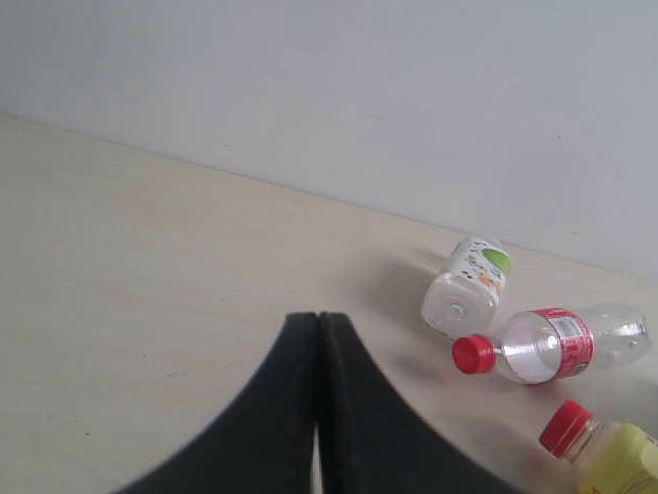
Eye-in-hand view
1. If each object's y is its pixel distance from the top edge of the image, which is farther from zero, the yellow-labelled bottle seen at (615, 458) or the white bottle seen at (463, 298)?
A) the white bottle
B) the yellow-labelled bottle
B) the yellow-labelled bottle
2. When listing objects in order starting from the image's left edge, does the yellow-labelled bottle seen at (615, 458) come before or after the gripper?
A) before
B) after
B) after
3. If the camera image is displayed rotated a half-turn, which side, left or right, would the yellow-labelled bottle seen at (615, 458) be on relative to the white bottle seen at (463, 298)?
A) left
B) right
A) left
